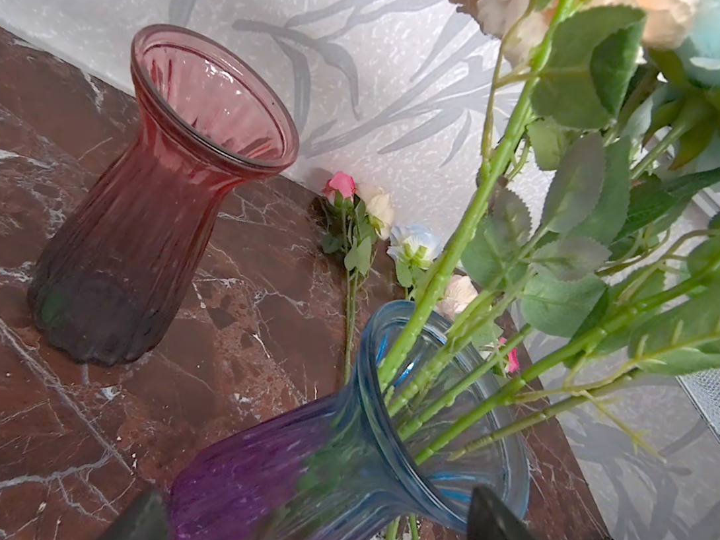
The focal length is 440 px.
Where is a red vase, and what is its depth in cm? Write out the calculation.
Location: (117, 263)
Edge pixels: (100, 362), (233, 55)
Size in the image = sqrt((233 - 100)**2 + (362 - 55)**2) = 335 px
Real size ~ 22.0 cm
Depth = focal length * real size / size in the image = 440 * 22.0 / 335 = 28.9 cm
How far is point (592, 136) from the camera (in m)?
0.173
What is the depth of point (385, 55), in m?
0.600
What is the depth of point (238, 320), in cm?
45.1
